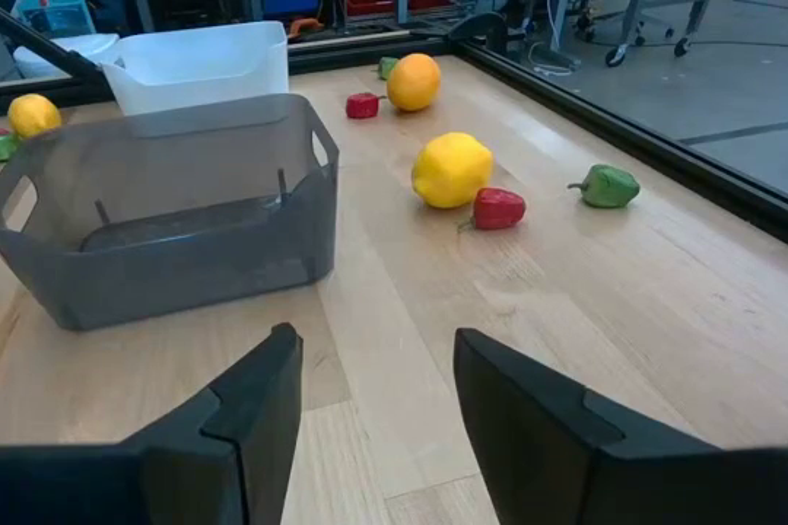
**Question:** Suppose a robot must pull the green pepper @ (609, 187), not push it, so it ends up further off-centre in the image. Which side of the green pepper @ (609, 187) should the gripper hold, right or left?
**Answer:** right

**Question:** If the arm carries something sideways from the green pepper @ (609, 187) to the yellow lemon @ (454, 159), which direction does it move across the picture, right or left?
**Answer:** left

